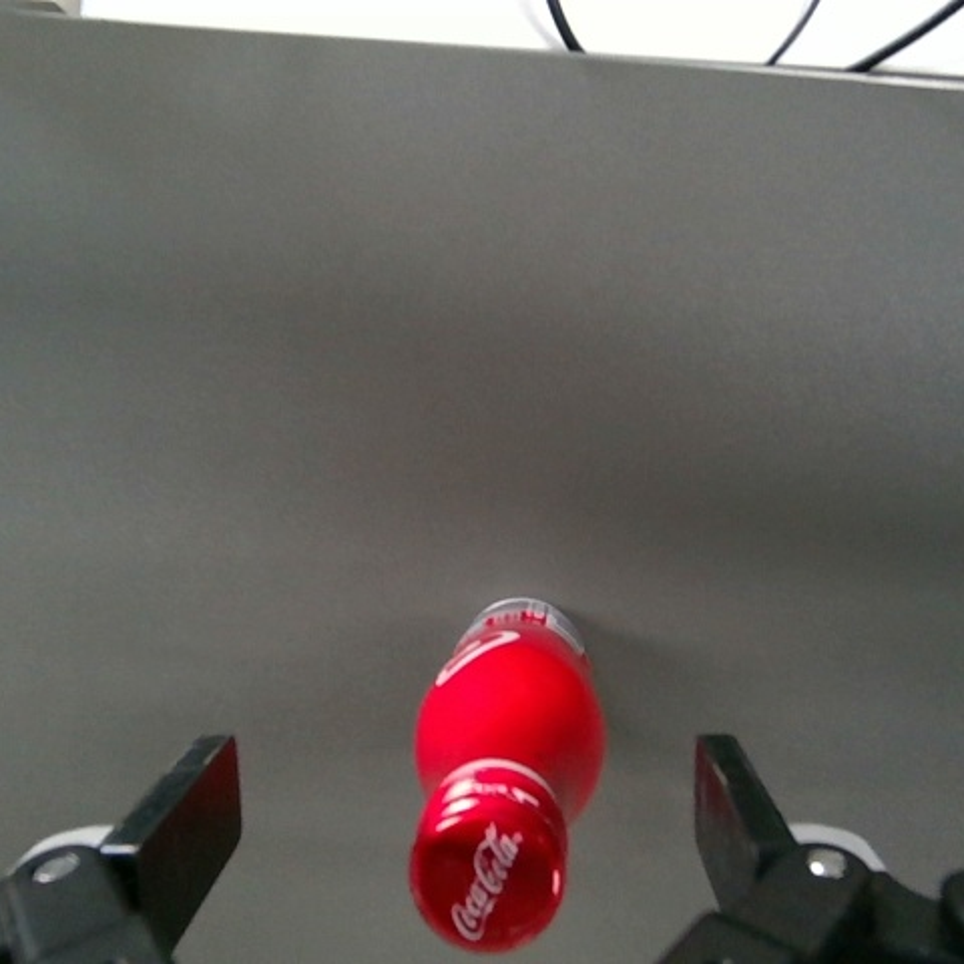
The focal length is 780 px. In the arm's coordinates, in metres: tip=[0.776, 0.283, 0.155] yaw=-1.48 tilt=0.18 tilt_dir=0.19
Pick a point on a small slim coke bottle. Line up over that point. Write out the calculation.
Small slim coke bottle: at (509, 717)
Going straight down, the gripper lands at: (458, 749)
Gap right in the image ≈ 0.010 m
Gap up in the image ≈ -0.001 m
Image right, in the arm's axes = (cos(yaw), sin(yaw)) = (cos(-1.48), sin(-1.48)) = (0.091, -0.996)
Image up, in the arm's axes = (-sin(yaw), cos(yaw)) = (0.996, 0.091)
Move = gap right × image right + gap up × image up = 0.010 × (0.091, -0.996) + (-0.001) × (0.996, 0.091) = (0.000, -0.010) m
New position = tip + move = (0.776, 0.283) + (0.000, -0.010) = (0.776, 0.273) m
Distance to move = √(0.000² + (-0.010)²) = 0.010 m
Lined up before moving (within 0.02 m)? 0.010 < 0.02, so yes
